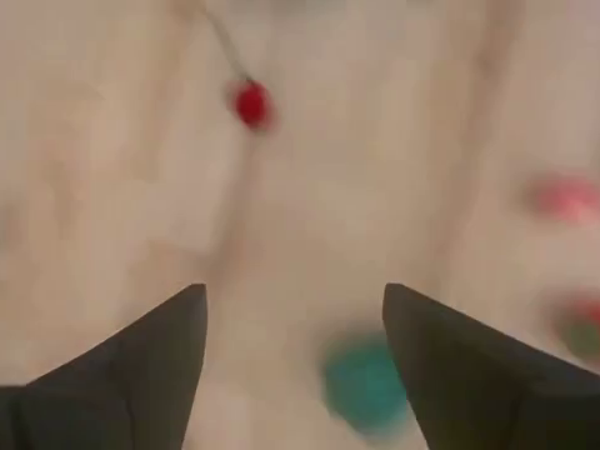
- Is the gripper's right side, from the camera's view, the side facing the green toy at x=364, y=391?
- yes
- Viewing this photo on a small screen that starts at the top and scrolls down, which of the red egg-shaped toy fruit at x=250, y=95 or the green toy comes into view last?
- the green toy
- Consider two statements: the green toy is to the right of the red egg-shaped toy fruit at x=250, y=95, and the green toy is to the left of the red egg-shaped toy fruit at x=250, y=95. Which statement fails, the second claim or the first claim?
- the second claim
- If you spun the picture half a turn, which of the red egg-shaped toy fruit at x=250, y=95 or the green toy would sit lower in the frame?
- the red egg-shaped toy fruit
